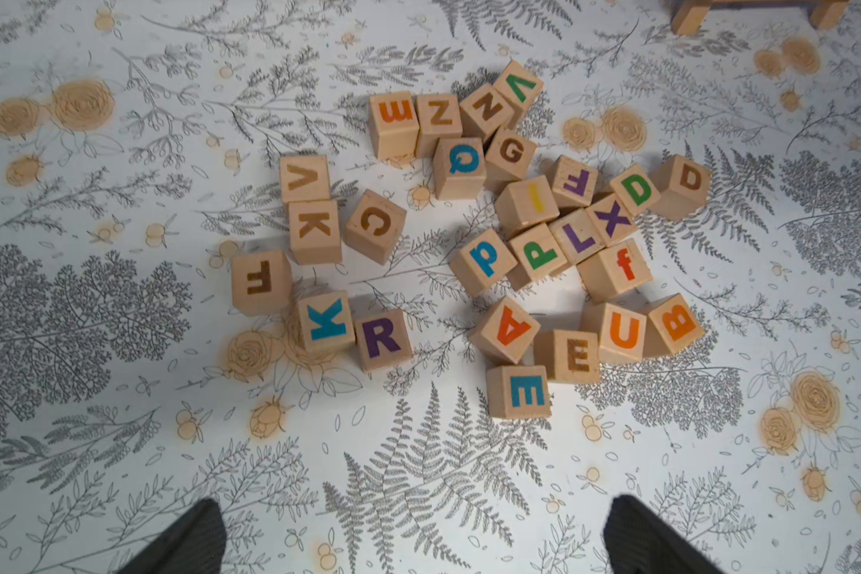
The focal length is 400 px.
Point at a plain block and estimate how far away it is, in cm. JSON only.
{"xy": [516, 383], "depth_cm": 23.8}
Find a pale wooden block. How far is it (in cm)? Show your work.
Pixel: (313, 216)
Endpoints: (289, 234), (339, 231)
Span in the image = sqrt((339 - 289)^2 + (234 - 231)^2) = 50 px
Real span: about 3.1 cm
Depth = focal length * real span / span in the image = 400 * 3.1 / 50 = 24.8 cm
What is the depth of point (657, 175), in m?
0.307
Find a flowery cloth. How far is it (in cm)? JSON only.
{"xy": [66, 131], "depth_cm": 26.9}
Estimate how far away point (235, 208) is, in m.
0.272
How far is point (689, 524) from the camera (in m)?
0.260
